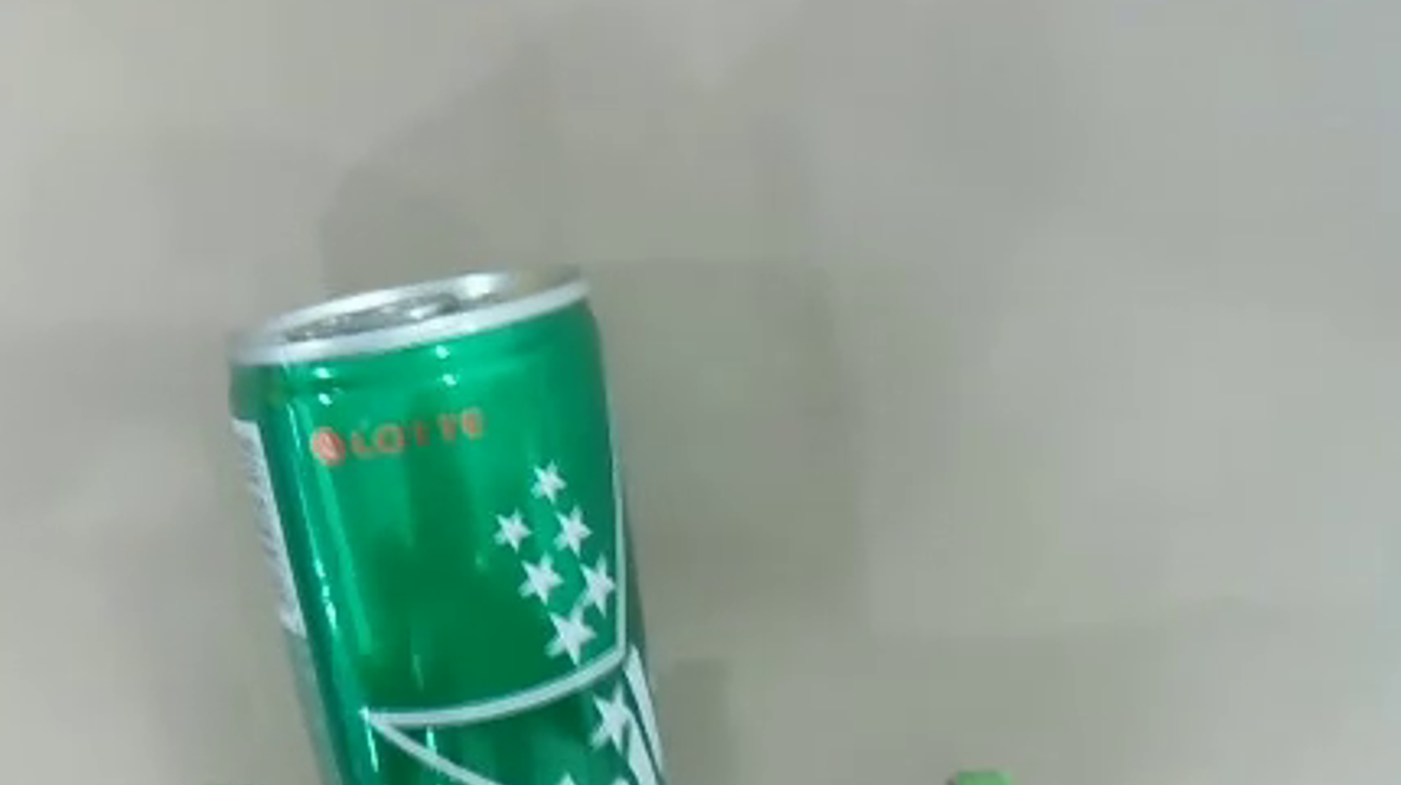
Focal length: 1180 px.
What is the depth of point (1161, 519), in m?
0.186
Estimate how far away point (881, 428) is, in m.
0.184
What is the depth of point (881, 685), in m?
0.197
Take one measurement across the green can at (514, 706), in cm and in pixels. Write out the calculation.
Real size ~ 4.7 cm
Edge pixels: (319, 743), (649, 681)
Size in the image = sqrt((649 - 319)**2 + (743 - 681)**2) = 336 px
